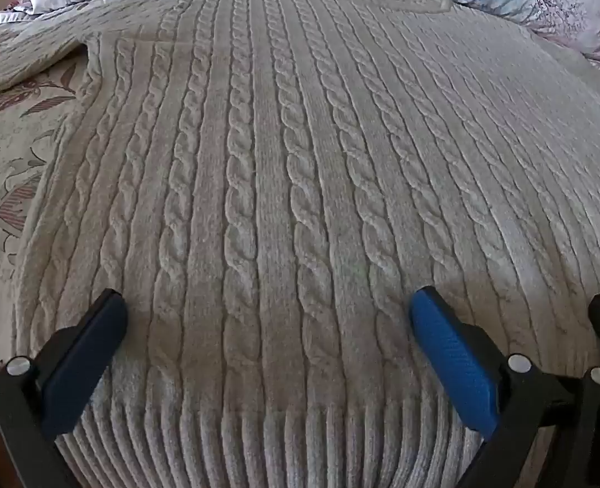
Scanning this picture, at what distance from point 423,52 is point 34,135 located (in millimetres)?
291

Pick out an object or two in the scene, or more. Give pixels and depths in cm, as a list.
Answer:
- ribbed hem [272, 460]: 9.0 cm

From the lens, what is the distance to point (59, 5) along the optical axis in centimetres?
28.6

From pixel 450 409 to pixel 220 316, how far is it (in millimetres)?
85

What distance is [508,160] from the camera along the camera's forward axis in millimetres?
163

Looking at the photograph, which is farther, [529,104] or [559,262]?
[529,104]

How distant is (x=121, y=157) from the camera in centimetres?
14.6

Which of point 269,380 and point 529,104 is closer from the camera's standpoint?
point 269,380

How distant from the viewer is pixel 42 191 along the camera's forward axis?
12.7 cm

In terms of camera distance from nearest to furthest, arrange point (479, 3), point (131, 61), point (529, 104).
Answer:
point (131, 61), point (529, 104), point (479, 3)

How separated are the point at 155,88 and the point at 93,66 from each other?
0.207 ft

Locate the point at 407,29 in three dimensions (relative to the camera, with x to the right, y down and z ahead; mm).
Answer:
(103, -188, 253)

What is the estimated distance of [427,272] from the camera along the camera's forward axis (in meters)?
0.125

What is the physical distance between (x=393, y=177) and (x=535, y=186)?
8.9 centimetres

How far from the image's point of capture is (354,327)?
0.370 ft

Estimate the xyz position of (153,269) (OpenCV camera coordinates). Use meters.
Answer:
(-0.054, 0.011, 0.118)

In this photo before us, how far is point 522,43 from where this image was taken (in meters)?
0.282

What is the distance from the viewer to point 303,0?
10.77 inches
